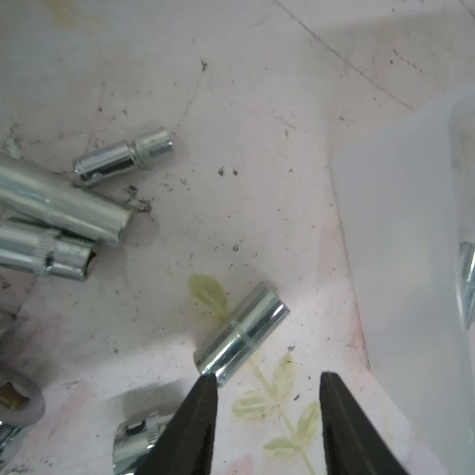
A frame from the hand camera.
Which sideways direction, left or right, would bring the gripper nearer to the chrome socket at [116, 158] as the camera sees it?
Left
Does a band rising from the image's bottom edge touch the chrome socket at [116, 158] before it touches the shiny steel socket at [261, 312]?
No
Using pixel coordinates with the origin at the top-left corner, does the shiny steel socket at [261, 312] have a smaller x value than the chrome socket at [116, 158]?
No
